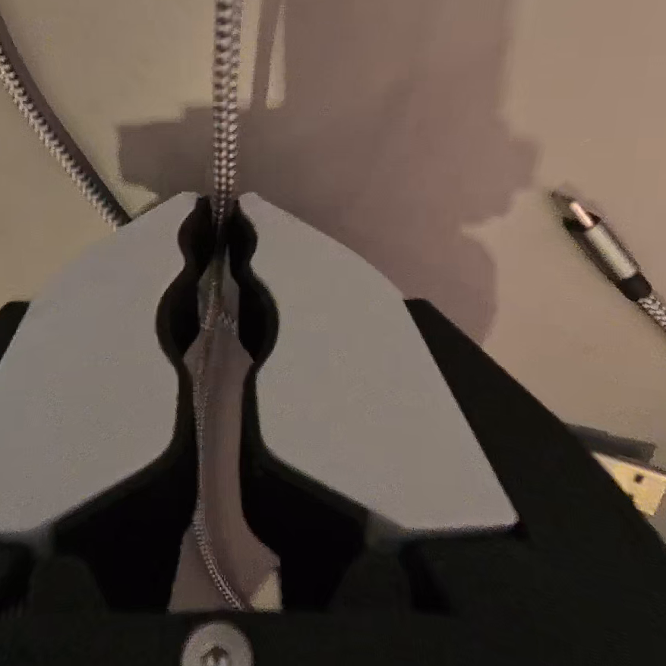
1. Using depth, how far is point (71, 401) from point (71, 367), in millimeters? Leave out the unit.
6
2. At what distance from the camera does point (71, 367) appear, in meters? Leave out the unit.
0.081
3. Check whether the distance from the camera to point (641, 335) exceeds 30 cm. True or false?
False.
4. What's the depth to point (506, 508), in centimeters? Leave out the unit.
7.5
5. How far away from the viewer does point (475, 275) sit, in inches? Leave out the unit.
6.3
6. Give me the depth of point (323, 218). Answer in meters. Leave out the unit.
0.152
